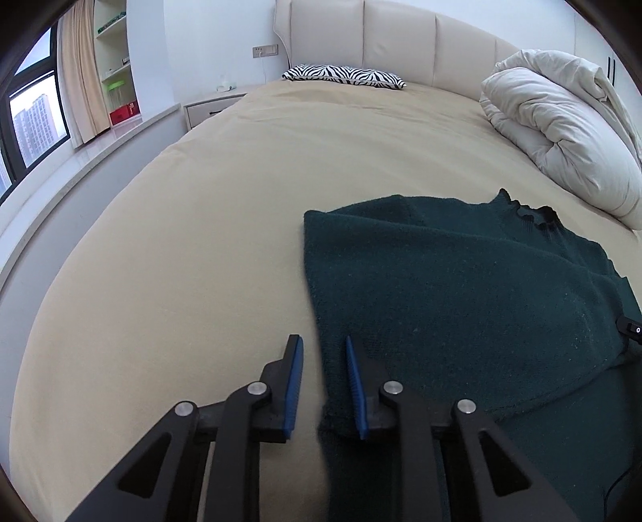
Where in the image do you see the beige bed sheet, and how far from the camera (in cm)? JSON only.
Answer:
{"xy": [201, 241], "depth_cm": 16.9}

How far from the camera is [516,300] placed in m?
0.12

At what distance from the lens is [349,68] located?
0.87 m

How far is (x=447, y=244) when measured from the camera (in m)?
0.16

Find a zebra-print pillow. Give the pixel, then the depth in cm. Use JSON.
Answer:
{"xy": [345, 75], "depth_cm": 85.6}

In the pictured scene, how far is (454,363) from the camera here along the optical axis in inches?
4.20

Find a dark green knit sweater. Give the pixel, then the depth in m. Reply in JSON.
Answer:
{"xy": [462, 293], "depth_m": 0.131}

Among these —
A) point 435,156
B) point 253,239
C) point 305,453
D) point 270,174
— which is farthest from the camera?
point 435,156

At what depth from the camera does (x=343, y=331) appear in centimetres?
12.1

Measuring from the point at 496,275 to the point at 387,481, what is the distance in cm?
14.1

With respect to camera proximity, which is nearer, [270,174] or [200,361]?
[200,361]

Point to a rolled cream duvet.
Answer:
(562,129)

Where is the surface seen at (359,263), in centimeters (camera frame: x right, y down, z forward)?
(2.3, -0.8, 15.0)

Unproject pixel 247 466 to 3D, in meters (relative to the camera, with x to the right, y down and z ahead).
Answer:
(-0.018, 0.047, 0.046)

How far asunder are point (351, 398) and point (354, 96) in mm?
686

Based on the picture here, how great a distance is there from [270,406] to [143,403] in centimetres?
8.3

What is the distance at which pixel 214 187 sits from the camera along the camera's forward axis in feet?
0.72

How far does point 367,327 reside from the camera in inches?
4.79

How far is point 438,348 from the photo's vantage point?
0.11m

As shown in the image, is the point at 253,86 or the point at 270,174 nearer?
the point at 270,174

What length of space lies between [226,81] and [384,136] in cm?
155.1
